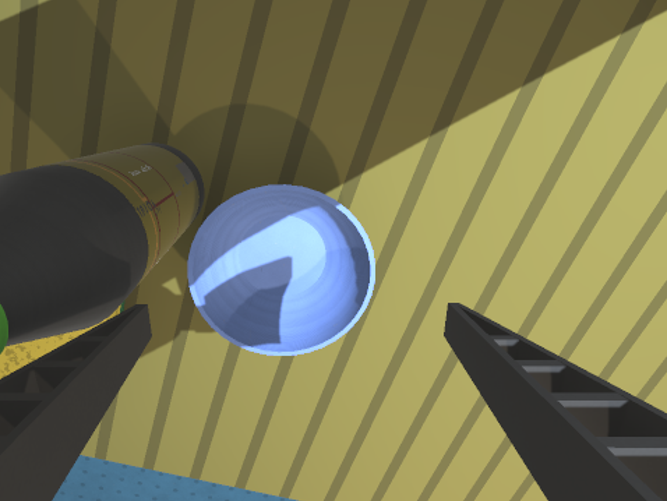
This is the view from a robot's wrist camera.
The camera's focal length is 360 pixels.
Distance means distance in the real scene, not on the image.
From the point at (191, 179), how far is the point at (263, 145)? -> 4.8 cm
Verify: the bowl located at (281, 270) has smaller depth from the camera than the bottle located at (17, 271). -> nope
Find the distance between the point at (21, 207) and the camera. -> 9.1 cm
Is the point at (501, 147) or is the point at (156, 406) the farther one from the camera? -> the point at (156, 406)
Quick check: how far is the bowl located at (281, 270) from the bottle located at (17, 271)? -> 16.6 cm
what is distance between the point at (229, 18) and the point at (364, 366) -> 25.1 cm
